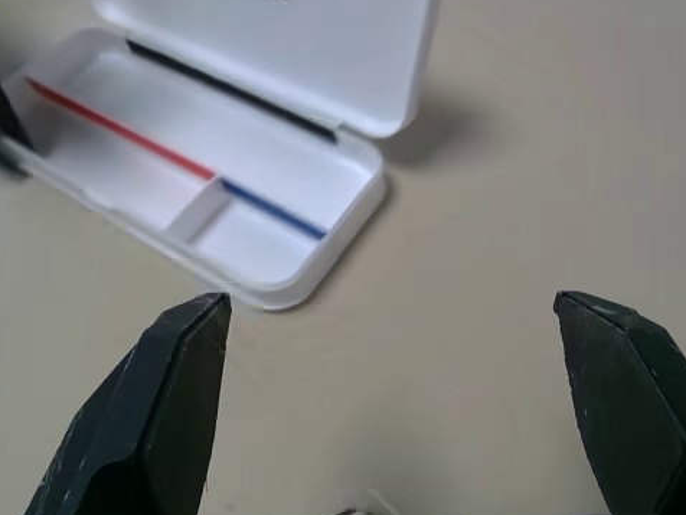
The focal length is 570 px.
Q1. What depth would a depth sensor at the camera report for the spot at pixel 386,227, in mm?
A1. 245mm

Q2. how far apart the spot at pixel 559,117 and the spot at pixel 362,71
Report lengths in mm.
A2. 98mm

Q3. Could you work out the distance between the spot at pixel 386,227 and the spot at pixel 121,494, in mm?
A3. 183mm

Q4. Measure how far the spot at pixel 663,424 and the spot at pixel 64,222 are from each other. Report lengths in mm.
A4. 253mm

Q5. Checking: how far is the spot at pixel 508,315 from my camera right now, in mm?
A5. 217mm

